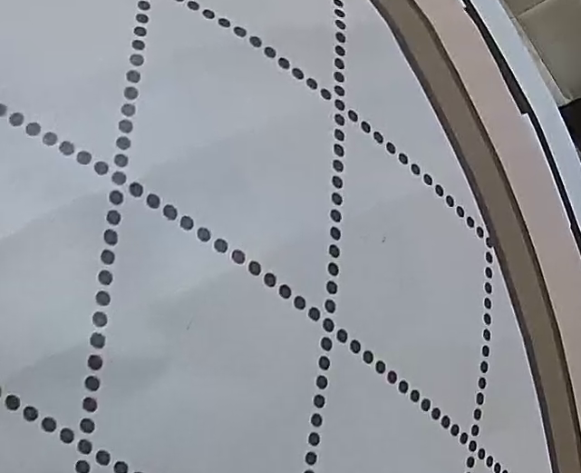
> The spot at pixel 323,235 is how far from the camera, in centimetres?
14.2 cm
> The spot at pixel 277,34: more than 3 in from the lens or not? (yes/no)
Yes
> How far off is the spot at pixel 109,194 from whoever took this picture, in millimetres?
120 mm
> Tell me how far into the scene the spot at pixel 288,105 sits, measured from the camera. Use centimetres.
14.7 cm
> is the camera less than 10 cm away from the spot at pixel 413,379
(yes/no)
No
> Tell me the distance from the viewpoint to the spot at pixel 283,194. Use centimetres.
14.0 cm
